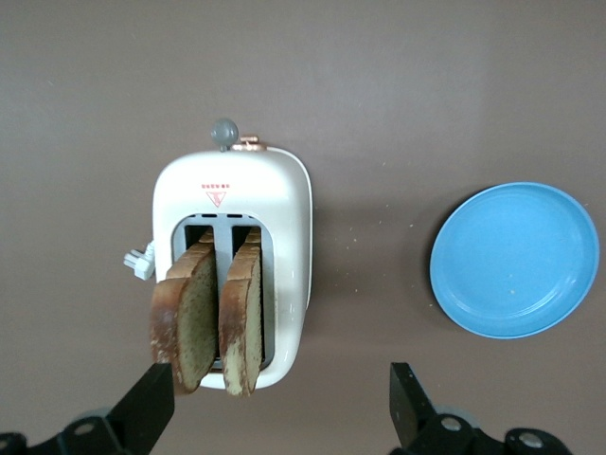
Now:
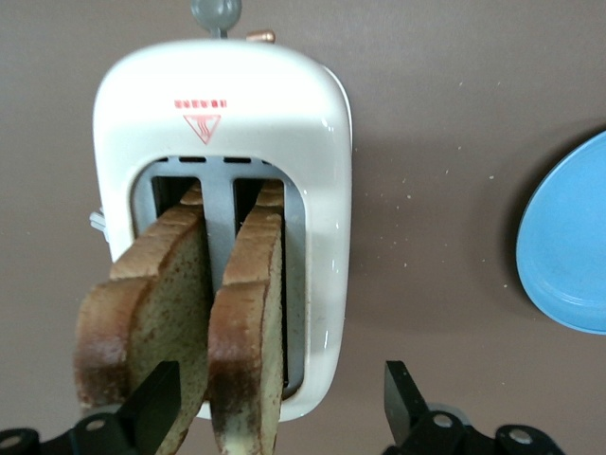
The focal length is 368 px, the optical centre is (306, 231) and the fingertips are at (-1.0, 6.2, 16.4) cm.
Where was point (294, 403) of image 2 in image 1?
[268, 371]
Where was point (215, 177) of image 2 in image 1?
[221, 225]
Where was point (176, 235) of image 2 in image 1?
[199, 257]
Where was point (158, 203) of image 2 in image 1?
[187, 241]
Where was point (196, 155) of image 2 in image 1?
[211, 213]
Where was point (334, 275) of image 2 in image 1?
[291, 281]
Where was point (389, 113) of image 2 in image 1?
[338, 183]
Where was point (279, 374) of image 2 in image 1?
[258, 339]
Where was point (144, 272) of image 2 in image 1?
[183, 275]
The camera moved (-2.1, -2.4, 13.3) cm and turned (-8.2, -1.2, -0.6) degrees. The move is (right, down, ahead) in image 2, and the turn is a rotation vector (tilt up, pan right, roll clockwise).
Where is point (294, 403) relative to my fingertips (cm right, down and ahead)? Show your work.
Match in image 1: (268, 371)
Lens distortion: small
Corrected for the turn = (268, 371) rotated by (8.2, 1.2, 0.6) degrees = (276, 313)
Disparity in y = 313 - 403 = -90 px
Pixels from centre = 313 - 231 = 82 px
Depth = (focal length · move down - pixels from centre · move ahead) / disparity = (368 · (-2.4) - 82 · 13.3) / (-90) = (-883.2 - 1090.6) / (-90) = -1973.8 / (-90) = 21.9 cm
Right of the camera = (x - centre x) · depth / focal length = (294 - 306) · 21.9 / 368 = -0.7 cm
Down from the camera = (y - centre y) · depth / focal length = (403 - 231) · 21.9 / 368 = 10.2 cm
From the fingertips = (right, down, depth) - fingertips = (-0.7, 10.2, 21.9) - (-1.0, 6.2, 16.4) = (0.3, 4.0, 5.5) cm
Between the fingers? no
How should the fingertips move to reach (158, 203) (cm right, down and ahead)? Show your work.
Match in image 1: (187, 241)
Lens distortion: small
Corrected for the turn = (187, 241) rotated by (8.2, 1.2, 0.6) degrees = (195, 187)
Disparity in x = 195 - 158 = 37 px
Pixels from centre = 195 - 306 = -111 px
Depth = (focal length · move right - pixels from centre · move ahead) / disparity = (368 · (-2.1) - (-111) · 13.3) / 37 = (-772.8 - (-1476.3)) / 37 = 703.5 / 37 = 19.0 cm
Right of the camera = (x - centre x) · depth / focal length = (158 - 306) · 19.0 / 368 = -7.6 cm
Down from the camera = (y - centre y) · depth / focal length = (203 - 231) · 19.0 / 368 = -1.4 cm
From the fingertips = (right, down, depth) - fingertips = (-7.6, -1.4, 19.0) - (-1.0, 6.2, 16.4) = (-6.6, -7.6, 2.6) cm
Between the fingers? no
